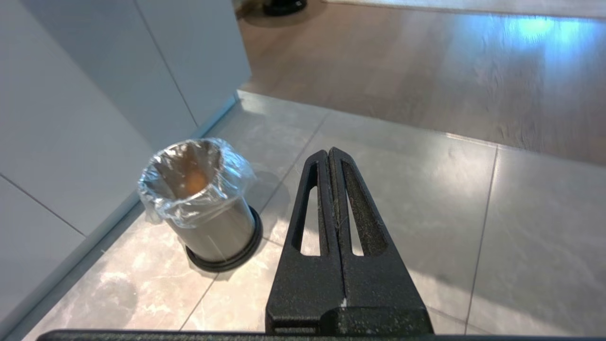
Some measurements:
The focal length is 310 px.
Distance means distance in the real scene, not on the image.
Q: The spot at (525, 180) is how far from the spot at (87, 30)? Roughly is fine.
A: Estimated: 48 inches.
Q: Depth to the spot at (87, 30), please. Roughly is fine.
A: Estimated at 27 inches.
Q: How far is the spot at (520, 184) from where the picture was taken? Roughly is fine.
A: Roughly 34 inches from the viewpoint.
